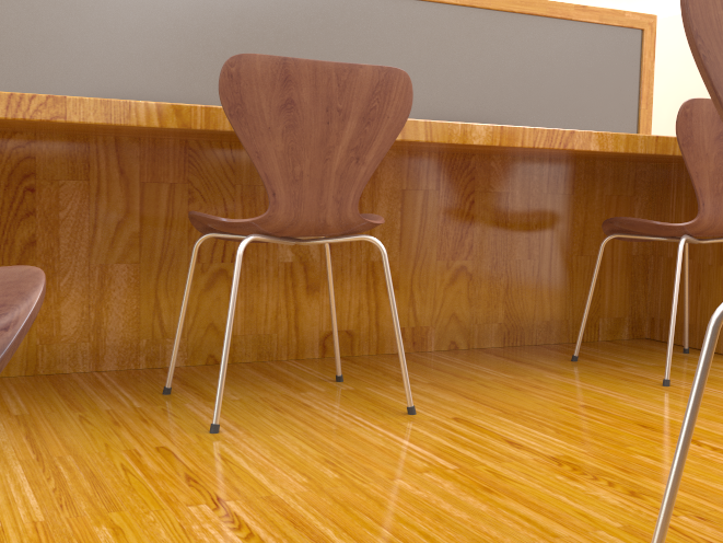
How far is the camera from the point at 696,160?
2290 mm

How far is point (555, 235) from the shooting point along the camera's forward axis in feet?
9.44

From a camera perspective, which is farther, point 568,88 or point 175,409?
point 568,88

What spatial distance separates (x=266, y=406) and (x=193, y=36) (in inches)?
38.5

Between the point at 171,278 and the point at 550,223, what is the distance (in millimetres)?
1141

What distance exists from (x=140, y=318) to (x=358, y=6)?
3.28 feet

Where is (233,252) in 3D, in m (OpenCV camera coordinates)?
(-0.32, -0.05, 2.46)

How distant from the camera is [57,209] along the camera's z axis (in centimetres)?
228

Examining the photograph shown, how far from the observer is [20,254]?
2.25 metres

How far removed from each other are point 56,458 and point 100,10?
1.17m

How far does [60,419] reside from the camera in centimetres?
186

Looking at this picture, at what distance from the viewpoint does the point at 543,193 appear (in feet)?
9.34

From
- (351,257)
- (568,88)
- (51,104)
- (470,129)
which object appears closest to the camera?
(51,104)

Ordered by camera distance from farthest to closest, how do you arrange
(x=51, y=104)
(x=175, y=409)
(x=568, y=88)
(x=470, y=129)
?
1. (x=568, y=88)
2. (x=470, y=129)
3. (x=175, y=409)
4. (x=51, y=104)

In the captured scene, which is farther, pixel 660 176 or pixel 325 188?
pixel 660 176

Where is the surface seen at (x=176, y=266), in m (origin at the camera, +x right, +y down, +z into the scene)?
(-0.45, -0.01, 2.40)

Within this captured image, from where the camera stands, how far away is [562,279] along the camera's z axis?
290 centimetres

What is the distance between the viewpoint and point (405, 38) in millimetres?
2666

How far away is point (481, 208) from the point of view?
2.76m

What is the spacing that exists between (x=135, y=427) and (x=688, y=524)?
1.00 metres

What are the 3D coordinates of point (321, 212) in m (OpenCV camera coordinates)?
(-0.08, -0.11, 1.87)

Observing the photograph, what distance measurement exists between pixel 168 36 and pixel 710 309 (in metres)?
1.69

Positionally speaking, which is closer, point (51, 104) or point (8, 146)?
point (51, 104)
